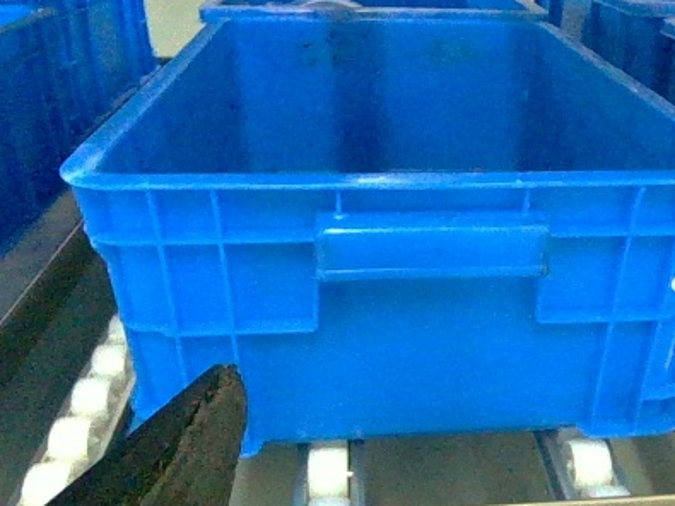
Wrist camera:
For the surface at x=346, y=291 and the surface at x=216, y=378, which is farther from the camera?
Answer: the surface at x=346, y=291
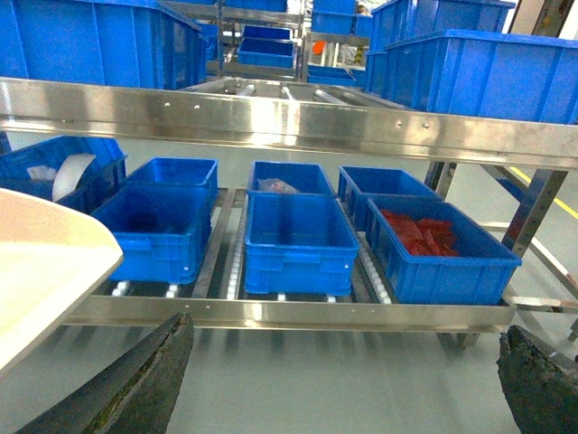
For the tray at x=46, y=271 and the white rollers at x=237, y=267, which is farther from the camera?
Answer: the white rollers
